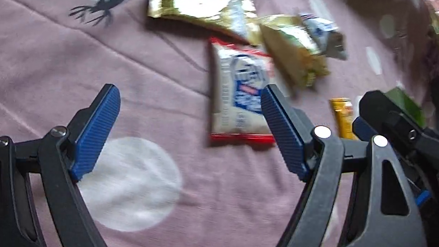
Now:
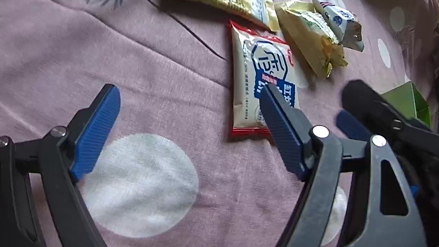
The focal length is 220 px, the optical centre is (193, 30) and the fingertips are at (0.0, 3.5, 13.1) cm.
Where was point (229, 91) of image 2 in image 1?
[210, 100]
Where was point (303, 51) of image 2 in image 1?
[284, 62]
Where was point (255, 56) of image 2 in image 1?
[234, 68]
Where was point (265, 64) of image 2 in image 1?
[244, 76]
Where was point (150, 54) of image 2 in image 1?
[137, 67]
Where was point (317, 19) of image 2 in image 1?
[298, 32]
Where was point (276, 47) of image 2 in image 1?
[256, 60]
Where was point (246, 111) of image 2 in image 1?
[226, 118]
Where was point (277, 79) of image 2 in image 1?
[257, 89]
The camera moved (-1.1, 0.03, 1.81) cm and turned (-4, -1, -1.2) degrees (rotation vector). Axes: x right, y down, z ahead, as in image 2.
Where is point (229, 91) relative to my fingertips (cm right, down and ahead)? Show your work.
Same point in image 1: (210, 100)
Lens distortion: small
Without the rotation = (210, 100) rotated by (4, 1, 1.2) degrees = (212, 84)
Shift in x = 212 − 229 = -17 px
Pixels from centre = 212 − 193 = 19 px
Depth = (focal length × move right − pixels from centre × move ahead) ÷ shift = (220 × (-1.1) − 19 × 1.81) ÷ (-17) = (-242 − 34.39) ÷ (-17) = -276.39 ÷ (-17) = 16.3 cm
Right of the camera = (x − centre x) × depth ÷ focal length = (229 − 193) × 16.3 ÷ 220 = 2.7 cm
Down from the camera = (y − centre y) × depth ÷ focal length = (91 − 30) × 16.3 ÷ 220 = 4.5 cm
Offset = (right, down, depth) − fingertips = (2.7, 4.5, 16.3) − (0.0, 3.5, 13.1) = (2.7, 1.0, 3.2) cm
Would closing now pinch that exact spot? no
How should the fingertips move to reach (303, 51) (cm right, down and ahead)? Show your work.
Same point in image 1: (284, 62)
Lens distortion: too large to triangulate
Estimated depth ≈ 20.2 cm
Right of the camera ≈ 11.1 cm
Down from the camera ≈ 2.1 cm
Offset = (right, down, depth) − fingertips = (11.1, 2.1, 20.2) − (0.0, 3.5, 13.1) = (11.1, -1.4, 7.1) cm
Would closing now pinch that exact spot? no
